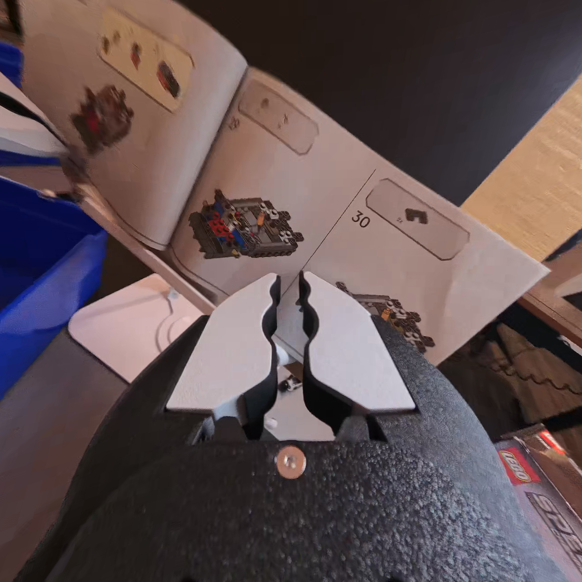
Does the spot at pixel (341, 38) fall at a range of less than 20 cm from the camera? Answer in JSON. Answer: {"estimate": true}
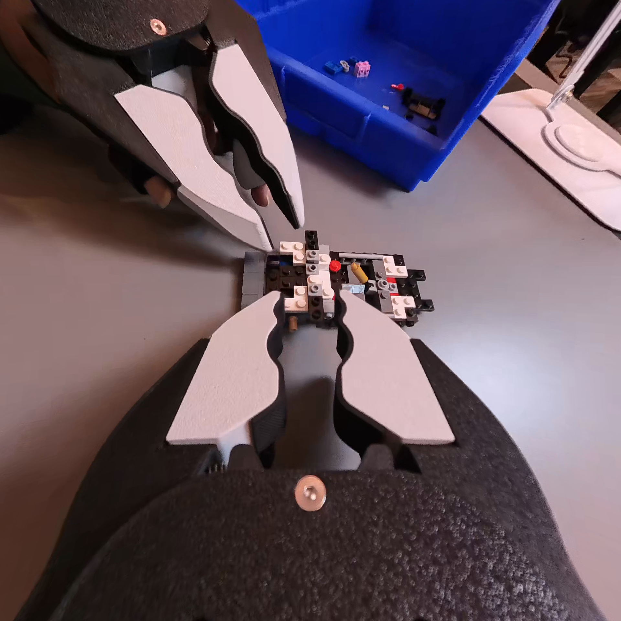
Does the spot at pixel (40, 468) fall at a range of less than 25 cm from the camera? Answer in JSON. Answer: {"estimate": true}
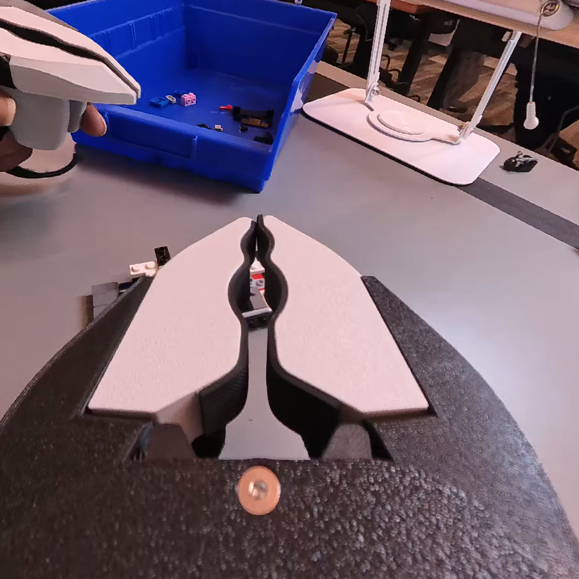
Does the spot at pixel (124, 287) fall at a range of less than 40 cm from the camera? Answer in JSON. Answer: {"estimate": true}
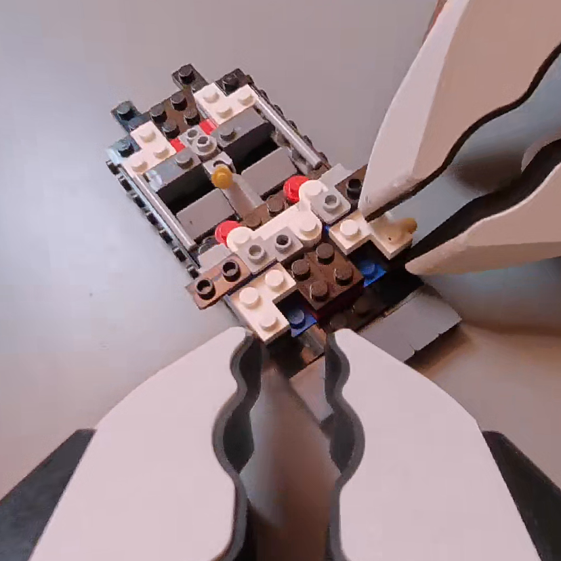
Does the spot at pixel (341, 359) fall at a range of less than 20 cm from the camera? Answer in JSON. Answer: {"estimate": true}
